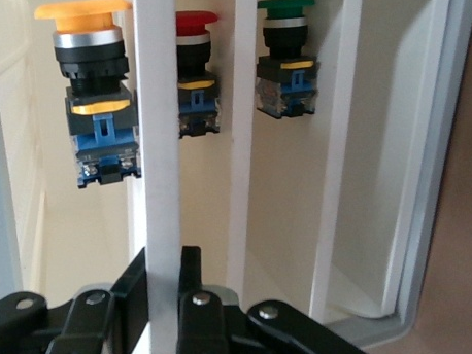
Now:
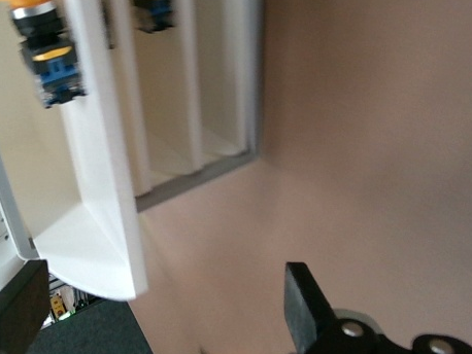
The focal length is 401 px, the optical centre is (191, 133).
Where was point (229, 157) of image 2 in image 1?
[362, 319]
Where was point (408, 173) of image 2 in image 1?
out of view
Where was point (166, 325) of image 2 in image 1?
out of view
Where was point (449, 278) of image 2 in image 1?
out of view
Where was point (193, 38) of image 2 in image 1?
[343, 135]
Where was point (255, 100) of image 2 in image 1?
[421, 242]
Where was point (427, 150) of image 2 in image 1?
out of view
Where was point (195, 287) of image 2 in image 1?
out of view
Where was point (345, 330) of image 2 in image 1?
on the gripper
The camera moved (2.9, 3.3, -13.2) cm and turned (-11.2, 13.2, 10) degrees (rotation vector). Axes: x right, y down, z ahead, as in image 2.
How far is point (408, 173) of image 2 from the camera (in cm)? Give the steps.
In image 1: out of view, so can't triangulate
Depth by eye ≈ 32.5 cm
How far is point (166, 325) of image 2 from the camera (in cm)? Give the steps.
In image 1: out of view, so can't triangulate
Depth by eye ≈ 107.1 cm
